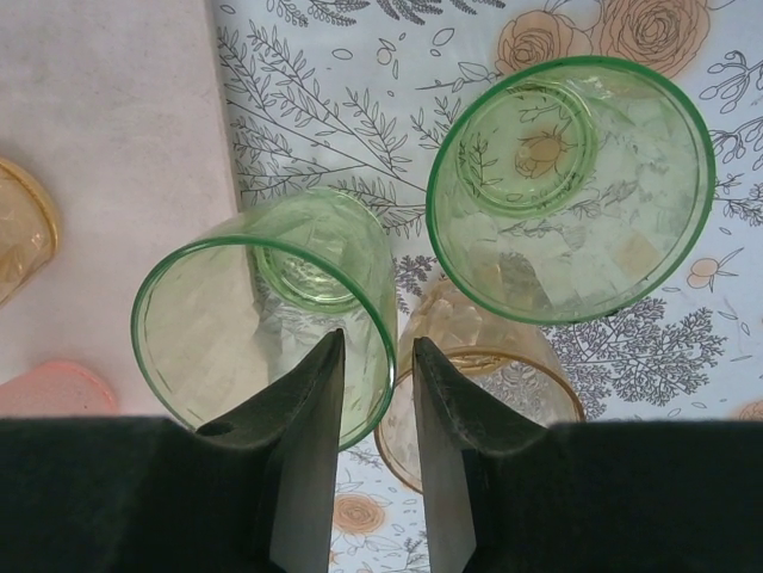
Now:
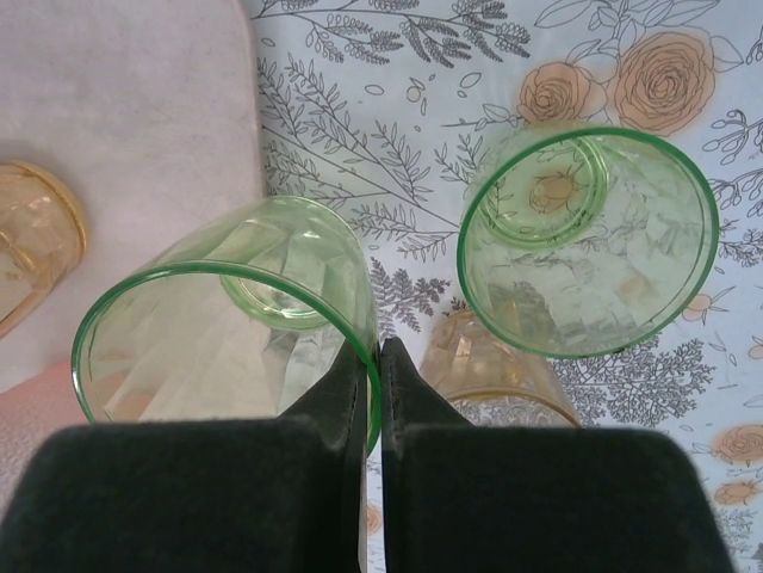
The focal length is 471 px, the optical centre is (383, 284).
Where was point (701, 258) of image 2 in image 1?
[697, 205]
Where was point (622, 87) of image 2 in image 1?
[608, 34]
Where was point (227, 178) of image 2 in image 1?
[196, 159]
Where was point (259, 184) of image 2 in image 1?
[228, 163]
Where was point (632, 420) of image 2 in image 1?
[640, 399]
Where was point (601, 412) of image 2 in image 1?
[606, 391]
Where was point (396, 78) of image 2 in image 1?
[364, 39]
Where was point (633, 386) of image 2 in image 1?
[639, 362]
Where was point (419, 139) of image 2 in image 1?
[393, 104]
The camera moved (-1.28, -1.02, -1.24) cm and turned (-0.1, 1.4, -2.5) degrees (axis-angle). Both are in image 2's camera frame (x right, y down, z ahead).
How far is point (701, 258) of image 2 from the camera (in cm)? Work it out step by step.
In image 1: (697, 205)
Lens distortion: small
Without the rotation = (697, 205) rotated by (0.1, -1.4, 2.5) degrees = (684, 219)
Shift in y = 219 - 258 = -39 px
Pixels from centre = 219 - 284 = -65 px
Depth = (focal length * move down - pixels from centre * move ahead) / shift = (471 * (-1.02) - (-65) * (-1.24)) / (-39) = (-480.42 - 80.6) / (-39) = -561.02 / (-39) = 14.4 cm
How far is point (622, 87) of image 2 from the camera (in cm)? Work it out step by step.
In image 1: (608, 34)
Lens distortion: small
Without the rotation = (608, 34) rotated by (0.1, -1.4, 2.5) degrees = (605, 46)
Shift in y = 46 - 87 = -41 px
Pixels from centre = 46 - 284 = -238 px
Depth = (focal length * move down - pixels from centre * move ahead) / shift = (471 * (-1.02) - (-238) * (-1.24)) / (-41) = (-480.42 - 295.12) / (-41) = -775.54 / (-41) = 18.9 cm
